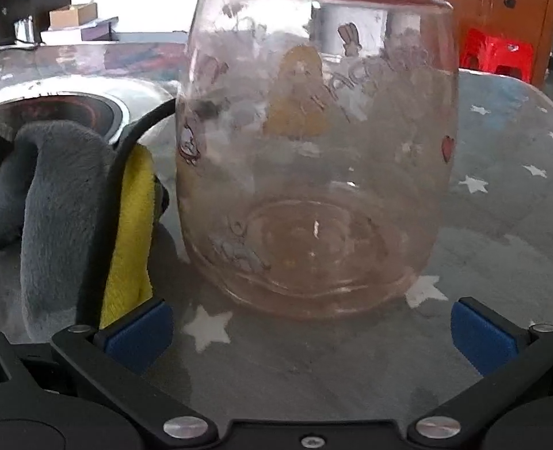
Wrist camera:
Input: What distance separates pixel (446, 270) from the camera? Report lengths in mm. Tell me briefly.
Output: The z-distance from the camera to pixel (446, 270) is 214 millimeters.
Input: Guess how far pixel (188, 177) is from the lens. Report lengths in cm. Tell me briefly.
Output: Measured from the camera, pixel (188, 177) is 15.6 centimeters away.
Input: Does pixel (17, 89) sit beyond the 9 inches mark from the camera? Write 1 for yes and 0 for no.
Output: 1
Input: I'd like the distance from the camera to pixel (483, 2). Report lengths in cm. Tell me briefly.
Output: Pixel (483, 2) lies at roughly 189.5 centimeters from the camera.
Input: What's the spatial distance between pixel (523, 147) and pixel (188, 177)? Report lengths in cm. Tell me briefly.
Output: The straight-line distance between pixel (523, 147) and pixel (188, 177) is 32.7 centimeters.
